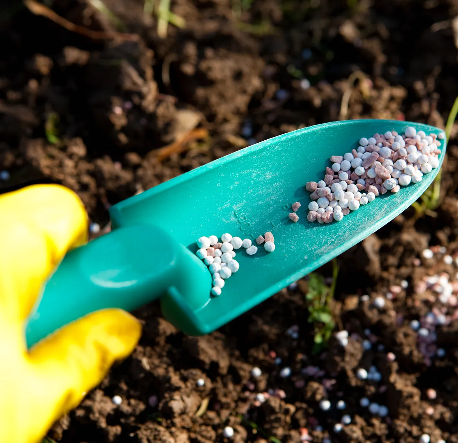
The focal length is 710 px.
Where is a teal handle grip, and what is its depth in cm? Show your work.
Pixel: (119, 278)
Edges: (30, 316), (194, 255)
Apparent span = √((194 - 30)² + (316 - 255)²) = 175 px
Actual span ≈ 7.6 cm
Depth = focal length × actual span / apparent span = 710 × 7.6 / 175 = 30.8 cm
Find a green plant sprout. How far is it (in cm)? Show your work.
Pixel: (321, 307)
Edges: (318, 352), (334, 258)
Apparent span = √((334 - 318)² + (352 - 258)²) = 95 px
Actual span ≈ 5.0 cm
Depth = focal length × actual span / apparent span = 710 × 5.0 / 95 = 37.4 cm
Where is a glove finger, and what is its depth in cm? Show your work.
Pixel: (80, 359)
Edges: (34, 420), (127, 312)
Apparent span = √((127 - 34)² + (420 - 312)²) = 143 px
Actual span ≈ 6.3 cm
Depth = focal length × actual span / apparent span = 710 × 6.3 / 143 = 31.3 cm
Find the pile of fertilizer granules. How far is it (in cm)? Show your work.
Pixel: (372, 173)
Edges: (289, 217), (444, 134)
Apparent span = √((444 - 289)² + (217 - 134)²) = 176 px
Actual span ≈ 8.8 cm
Depth = focal length × actual span / apparent span = 710 × 8.8 / 176 = 35.5 cm
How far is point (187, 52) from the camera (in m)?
0.445
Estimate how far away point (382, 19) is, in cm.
48.5
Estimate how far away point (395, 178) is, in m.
0.352
